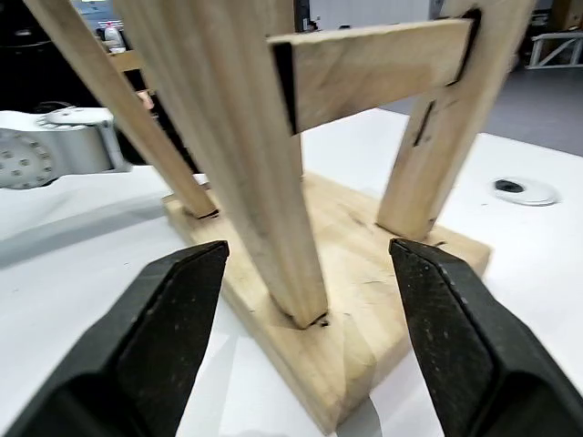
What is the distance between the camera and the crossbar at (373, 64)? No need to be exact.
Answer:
~9 centimetres
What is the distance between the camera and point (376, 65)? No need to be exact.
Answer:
~9 centimetres
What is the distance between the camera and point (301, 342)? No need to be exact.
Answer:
~13 centimetres
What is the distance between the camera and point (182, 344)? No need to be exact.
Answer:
~7 centimetres
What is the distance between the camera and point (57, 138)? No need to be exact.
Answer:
~25 centimetres
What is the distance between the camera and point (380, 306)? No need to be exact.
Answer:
~14 centimetres
